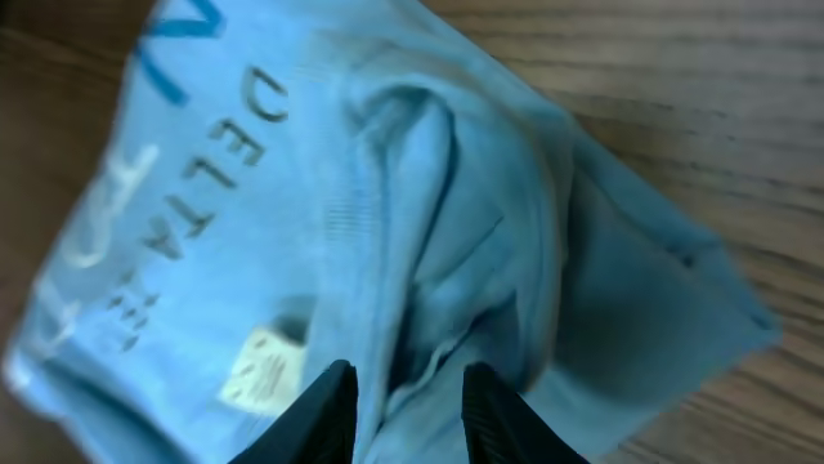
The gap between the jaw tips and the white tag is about 2.9 in.
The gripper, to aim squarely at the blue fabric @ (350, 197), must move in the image up.
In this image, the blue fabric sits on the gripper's left.
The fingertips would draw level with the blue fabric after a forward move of 1.7 in.
